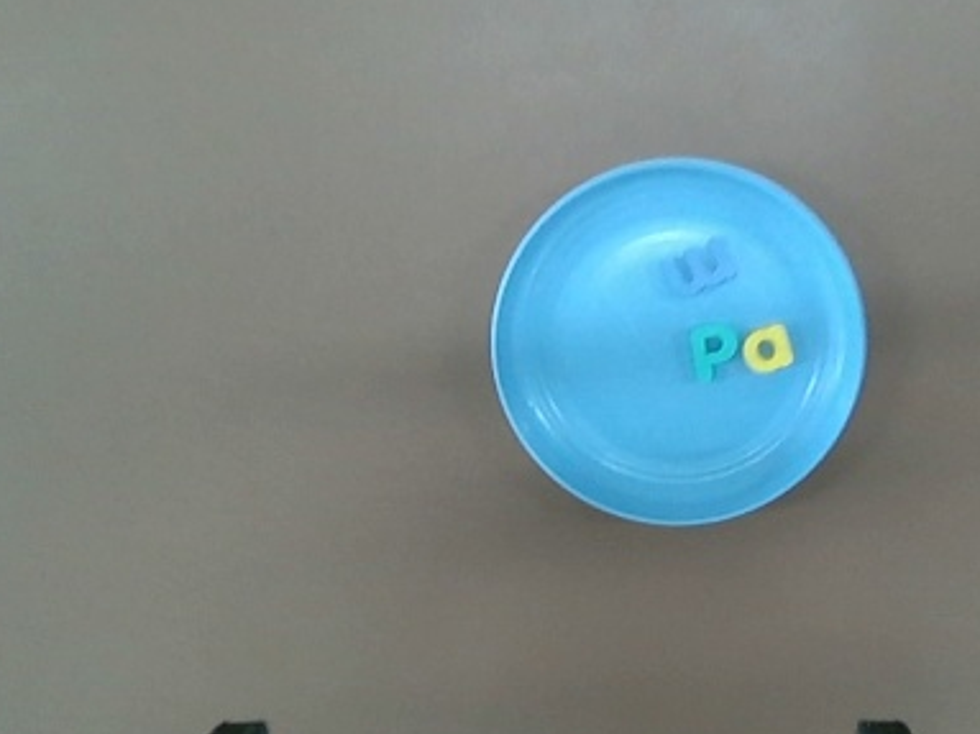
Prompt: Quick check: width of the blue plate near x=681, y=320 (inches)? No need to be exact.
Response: ~8 in.

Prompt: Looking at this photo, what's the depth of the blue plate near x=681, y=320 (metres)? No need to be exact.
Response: ~0.54 m.

